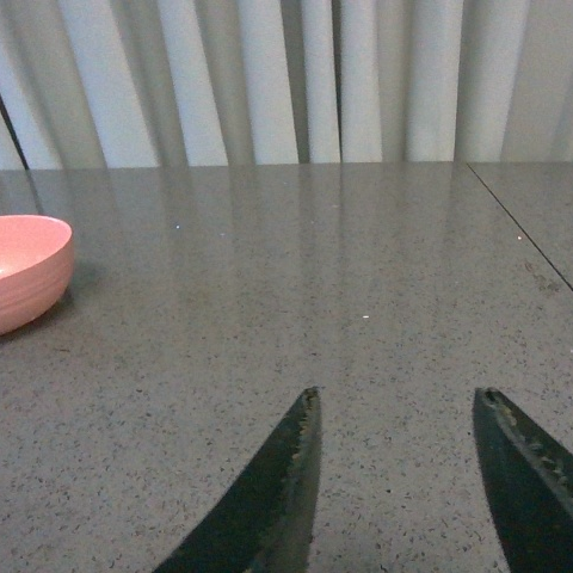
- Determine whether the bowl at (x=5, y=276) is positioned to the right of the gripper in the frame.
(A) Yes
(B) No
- B
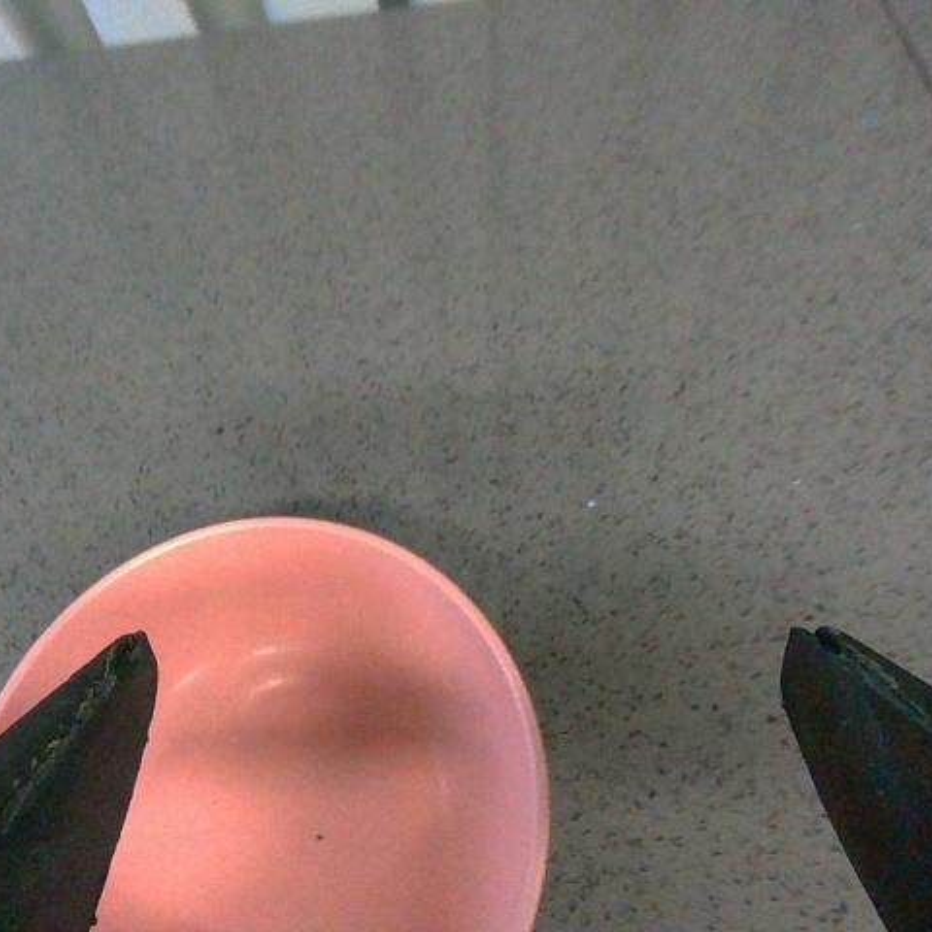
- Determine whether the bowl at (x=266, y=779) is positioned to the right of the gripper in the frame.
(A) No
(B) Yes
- A
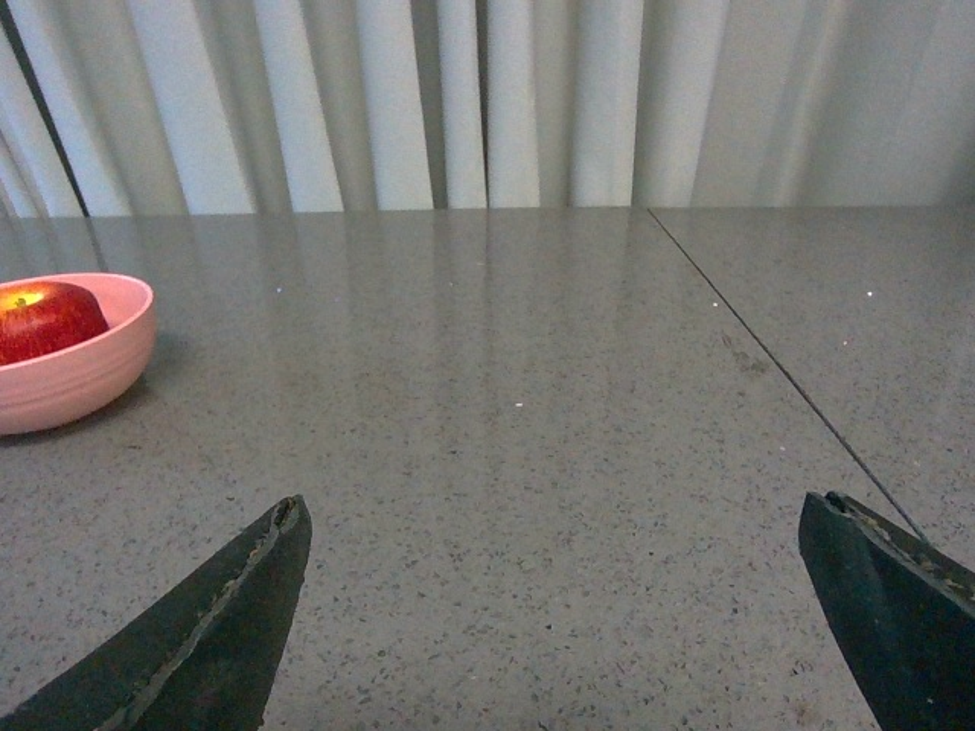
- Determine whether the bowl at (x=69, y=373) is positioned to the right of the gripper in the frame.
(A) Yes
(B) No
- B
